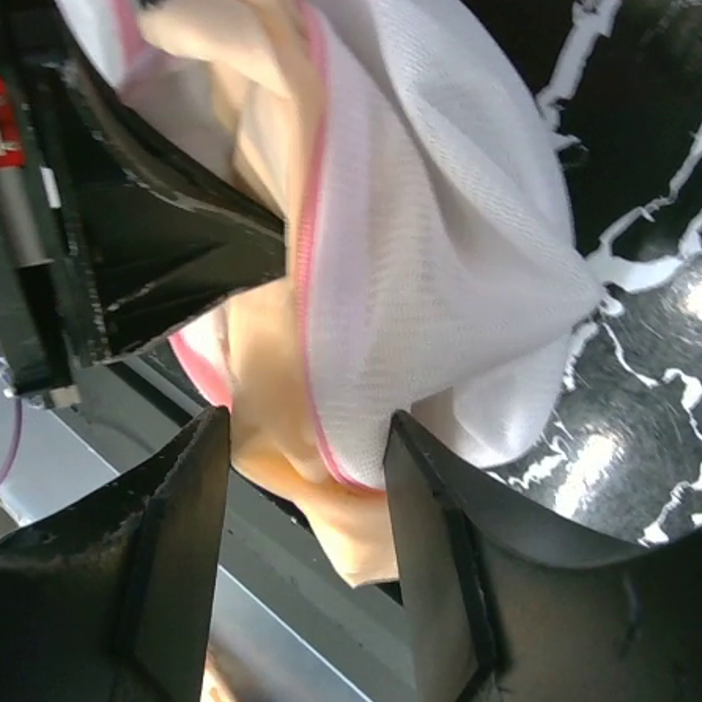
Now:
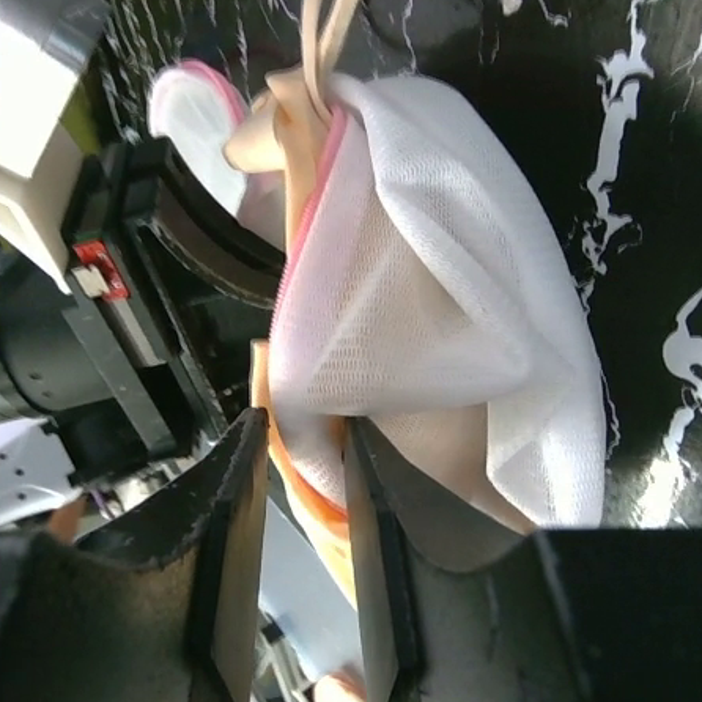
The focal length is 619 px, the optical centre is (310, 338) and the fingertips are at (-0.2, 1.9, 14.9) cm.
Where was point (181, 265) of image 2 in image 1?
[90, 133]
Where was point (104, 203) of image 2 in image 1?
out of view
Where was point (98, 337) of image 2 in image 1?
out of view
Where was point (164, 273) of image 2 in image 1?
[65, 141]
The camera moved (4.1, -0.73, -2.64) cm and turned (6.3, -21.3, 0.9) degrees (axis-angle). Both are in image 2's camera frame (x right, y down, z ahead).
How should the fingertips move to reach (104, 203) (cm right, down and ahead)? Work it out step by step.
Same point in image 1: out of view, so can't triangulate
Estimated depth: about 17.4 cm
Right of the camera = (x - centre x) * depth / focal length = (104 - 310) * 17.4 / 619 = -5.8 cm
Down from the camera = (y - centre y) * depth / focal length = (203 - 338) * 17.4 / 619 = -3.8 cm
From the fingertips = (right, down, depth) - fingertips = (-5.8, -3.8, 17.4) - (-0.2, 1.9, 14.9) = (-5.6, -5.7, 2.5) cm
Between the fingers? no
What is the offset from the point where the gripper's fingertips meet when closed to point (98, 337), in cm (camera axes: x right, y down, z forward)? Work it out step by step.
Same point in image 1: out of view, so can't triangulate
Estimated depth: about 18.0 cm
Right of the camera = (x - centre x) * depth / focal length = (98 - 310) * 18.0 / 619 = -6.2 cm
Down from the camera = (y - centre y) * depth / focal length = (337 - 338) * 18.0 / 619 = 0.0 cm
From the fingertips = (right, down, depth) - fingertips = (-6.2, 0.0, 18.0) - (-0.2, 1.9, 14.9) = (-6.0, -1.9, 3.1) cm
Between the fingers? no
